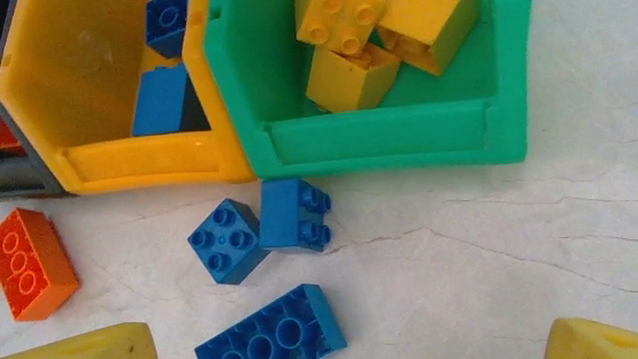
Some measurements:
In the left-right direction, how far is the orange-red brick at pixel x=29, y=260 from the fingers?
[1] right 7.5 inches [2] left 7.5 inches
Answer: 2
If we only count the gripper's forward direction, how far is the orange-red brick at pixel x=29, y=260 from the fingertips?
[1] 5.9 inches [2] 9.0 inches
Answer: 1
